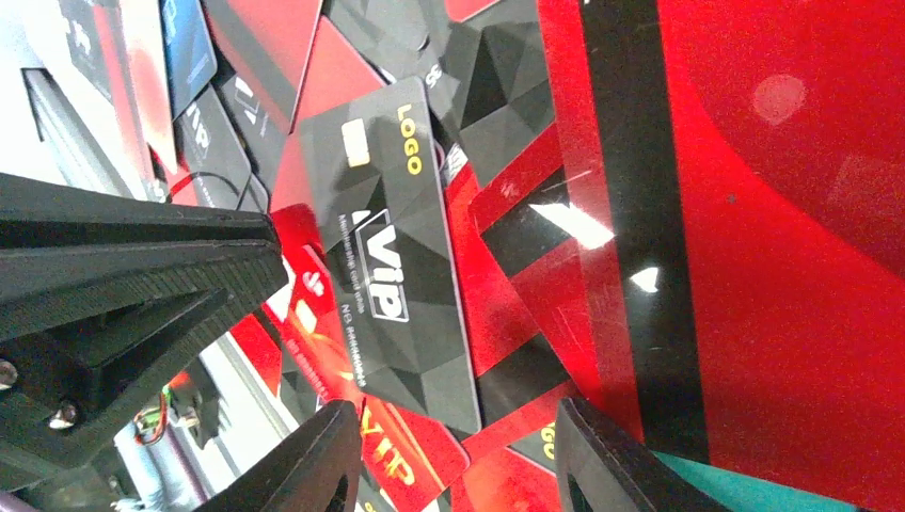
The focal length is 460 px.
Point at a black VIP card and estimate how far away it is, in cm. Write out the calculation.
Position in the image: (366, 139)
Opposite edges: (358, 98), (417, 413)
Size in pixels = √((417 − 358)² + (413 − 98)²) = 320 px
True size ≈ 8.7 cm
Distance = focal length × true size ÷ size in pixels = 460 × 8.7 ÷ 320 = 12.5 cm
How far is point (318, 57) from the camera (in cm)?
11.9
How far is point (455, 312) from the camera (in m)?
0.109
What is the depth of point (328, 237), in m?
0.140
